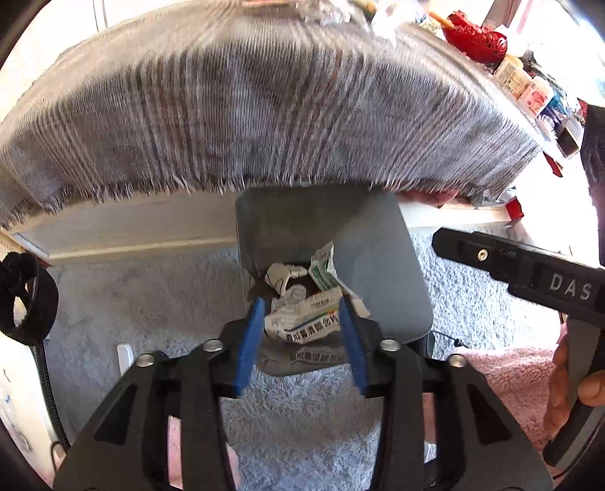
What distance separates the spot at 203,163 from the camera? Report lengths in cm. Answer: 19.3
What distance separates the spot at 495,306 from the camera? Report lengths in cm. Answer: 50.2
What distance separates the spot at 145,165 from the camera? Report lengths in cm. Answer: 17.2
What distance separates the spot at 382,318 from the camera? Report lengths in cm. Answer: 21.2
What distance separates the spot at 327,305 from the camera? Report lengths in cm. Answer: 20.1
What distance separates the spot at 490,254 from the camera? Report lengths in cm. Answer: 8.9
